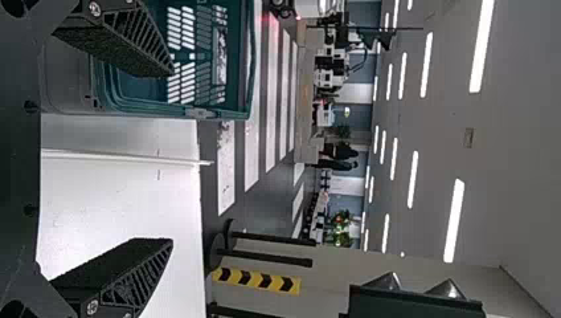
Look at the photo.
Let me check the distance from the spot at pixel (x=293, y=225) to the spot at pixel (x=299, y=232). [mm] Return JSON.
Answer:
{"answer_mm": 1292}
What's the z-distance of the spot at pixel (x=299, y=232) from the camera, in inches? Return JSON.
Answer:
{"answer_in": 331}
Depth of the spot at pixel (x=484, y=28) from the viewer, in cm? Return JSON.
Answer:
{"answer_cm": 341}
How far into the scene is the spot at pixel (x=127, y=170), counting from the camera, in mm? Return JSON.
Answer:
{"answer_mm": 424}
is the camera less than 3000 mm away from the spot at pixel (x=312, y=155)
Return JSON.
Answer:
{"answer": false}
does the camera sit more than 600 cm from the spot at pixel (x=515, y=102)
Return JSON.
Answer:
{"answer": false}
